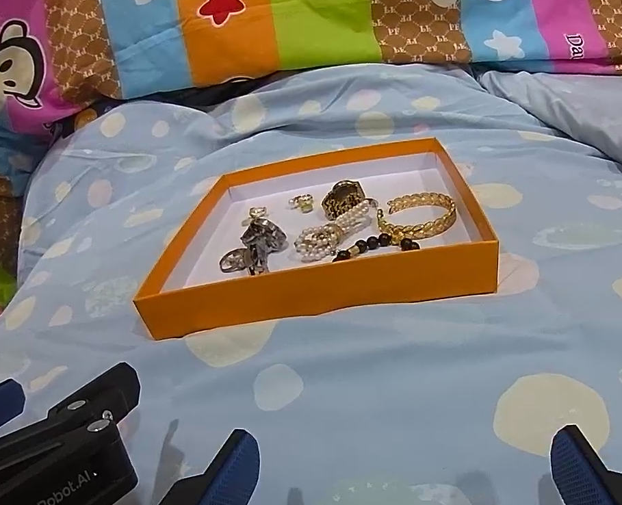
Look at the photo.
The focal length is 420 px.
For the spot at pixel (191, 373) versus the spot at pixel (167, 201), closer to the camera is the spot at pixel (191, 373).
A straight line from the spot at pixel (167, 201) to the spot at pixel (283, 124) would be 16.9 centimetres long.
The camera sees the spot at pixel (537, 129) at a depth of 43.8 centimetres.
Of the spot at pixel (283, 124) and the spot at pixel (348, 382), the one nearer the lens is the spot at pixel (348, 382).
